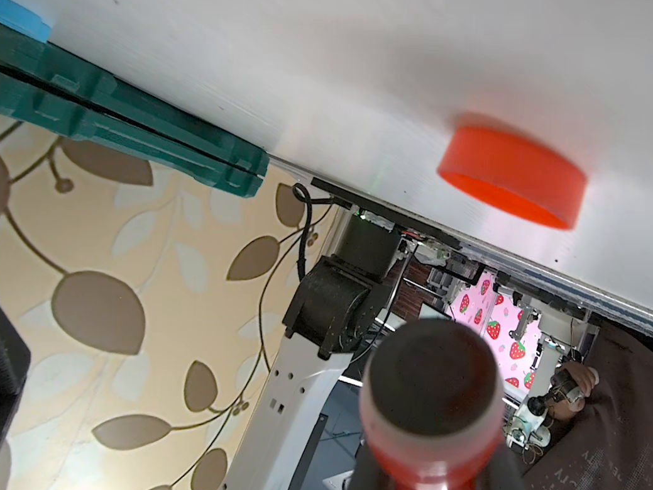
The surface at 97,97 and the surface at 51,306 sit about 32.8 cm from each other.
Of the pair the surface at 176,133 and the surface at 63,465, the one farther out is the surface at 63,465.
In this image, the depth of the surface at 42,477 is roughly 69.6 cm.
The straight-line distance between the surface at 176,133 and the surface at 525,476 is 112.6 cm.
The image puts the surface at 534,200 at a depth of 6.5 cm.
Between the surface at 534,200 and the surface at 63,465, the distance is 79.2 cm.
